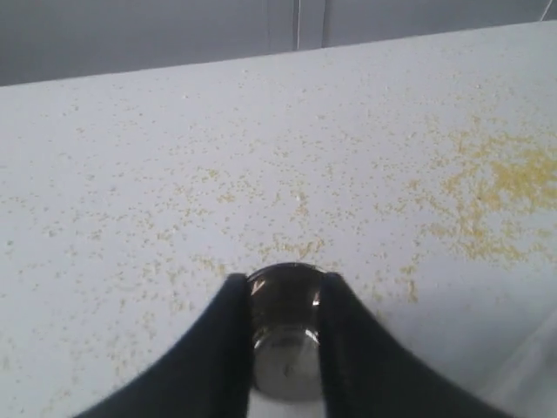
Depth of pixel x=346, y=335 from the viewer? Measure in inches. Tell me briefly.
=> It's roughly 3.8 in from the lens.
Depth reading at pixel x=71, y=356? Measure in inches. Tell me briefly.
=> It's 10.5 in away.
What's the range from the camera to pixel x=433, y=96? Measure in inches. Tell me briefly.
=> The depth is 16.8 in.
how far between pixel x=435, y=42 and pixel x=346, y=335
Measure in inches. Tell me briefly.
=> Looks like 18.3 in.
Could you figure out which of pixel x=352, y=104 and pixel x=435, y=42 is farther away? Tell me briefly.
=> Pixel x=435, y=42.
